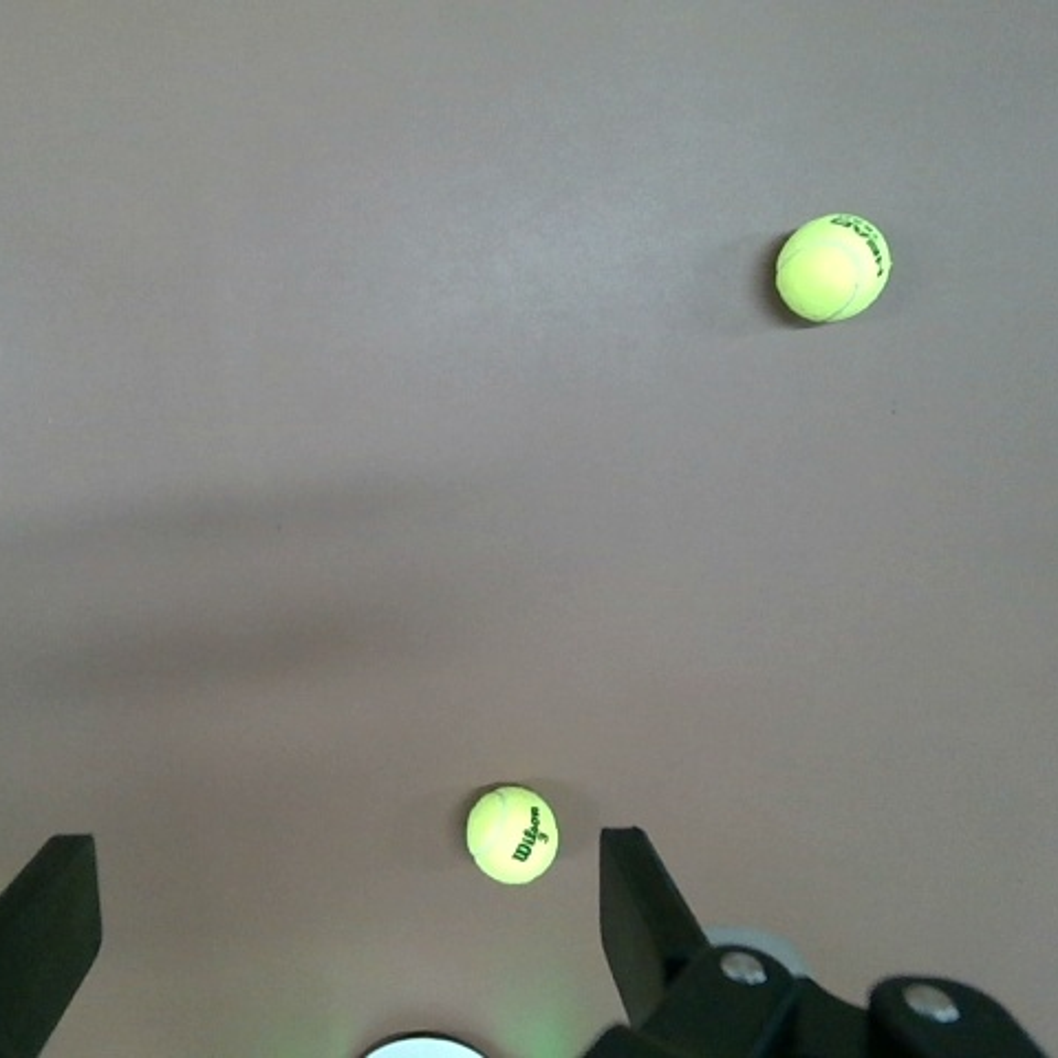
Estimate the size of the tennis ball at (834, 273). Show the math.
Physical span: about 6.4 cm
Edge pixels: (834, 214), (834, 320)
Apparent span = 320 - 214 = 106 px
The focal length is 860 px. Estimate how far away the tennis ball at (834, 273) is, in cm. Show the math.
Depth = focal length * physical span / apparent span = 860 * 6.4 / 106 = 51.9 cm
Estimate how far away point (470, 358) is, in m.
0.597
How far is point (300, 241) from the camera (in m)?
0.585
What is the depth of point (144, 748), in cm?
66.7
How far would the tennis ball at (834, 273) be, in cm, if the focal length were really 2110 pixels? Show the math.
Depth = focal length * physical span / apparent span = 2110 * 6.4 / 106 = 127.4 cm
